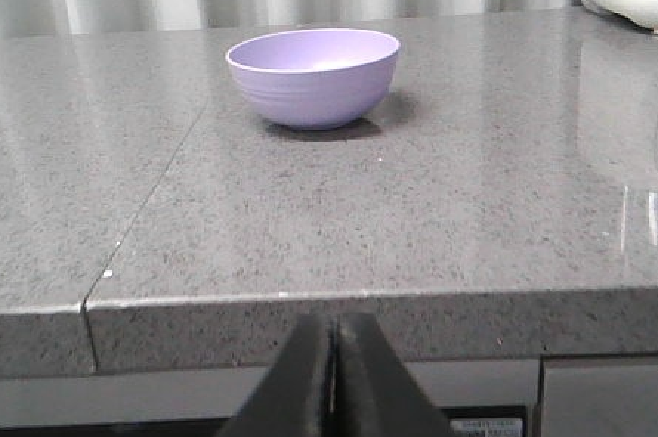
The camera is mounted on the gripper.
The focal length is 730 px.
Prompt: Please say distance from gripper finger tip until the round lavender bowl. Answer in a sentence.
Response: The distance from the fingertips to the round lavender bowl is 15.6 inches.

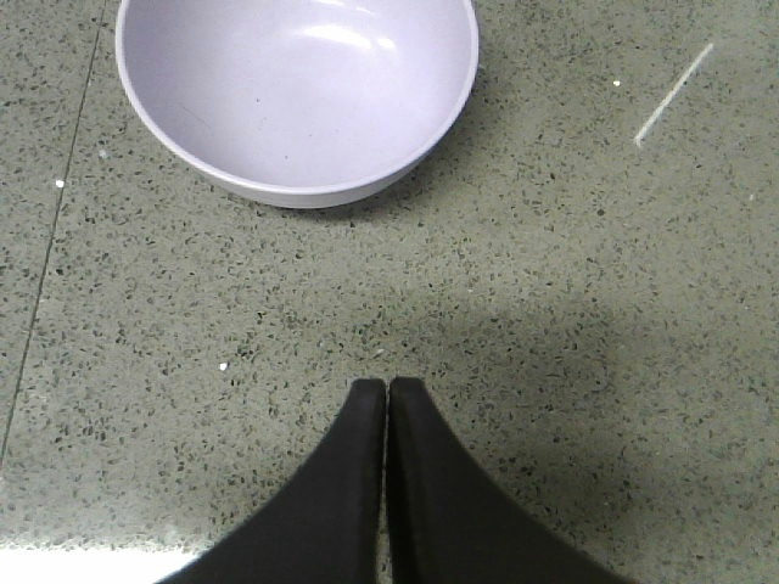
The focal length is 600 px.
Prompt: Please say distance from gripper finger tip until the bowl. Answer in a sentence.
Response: The distance from the fingertips to the bowl is 7.4 inches.

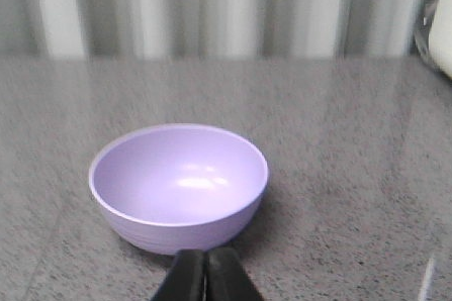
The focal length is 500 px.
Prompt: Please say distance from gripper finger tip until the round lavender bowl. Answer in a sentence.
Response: The distance from the fingertips to the round lavender bowl is 12.1 inches.

